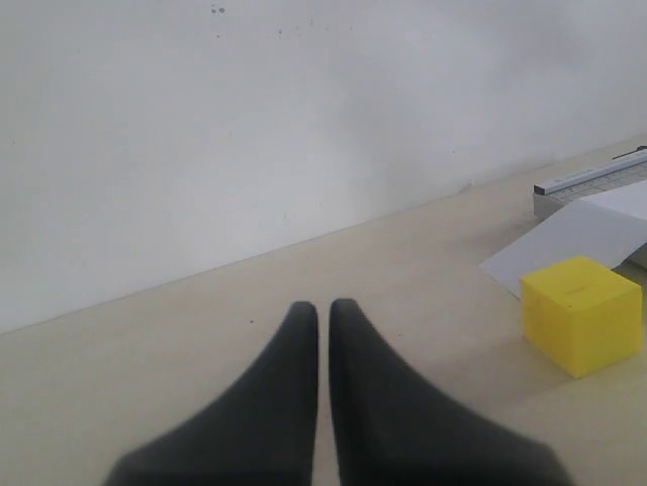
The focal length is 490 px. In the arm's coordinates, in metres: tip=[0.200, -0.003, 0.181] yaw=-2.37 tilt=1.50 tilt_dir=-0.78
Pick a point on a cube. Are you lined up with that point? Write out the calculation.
Cube: pixel (582, 309)
Spot straight below the gripper: below the picture
Error right in the picture ≈ 0.169 m
Error up in the picture ≈ 0.191 m
Picture right, in the arm's axes = (cos(yaw), sin(yaw)) = (cos(-2.37), sin(-2.37)) = (-0.717, -0.697)
Picture up, in the arm's axes = (-sin(yaw), cos(yaw)) = (0.697, -0.717)
Move = error right × picture right + error up × picture up = 0.169 × (-0.717, -0.697) + 0.191 × (0.697, -0.717) = (0.012, -0.255) m
Goal = tip + move = (0.200, -0.003) + (0.012, -0.255) = (0.212, -0.258) m
Length of the move = √(0.012² + (-0.255)²) = 0.255 m
Lined up (within 0.02 m)? 0.255 ≥ 0.02, so no
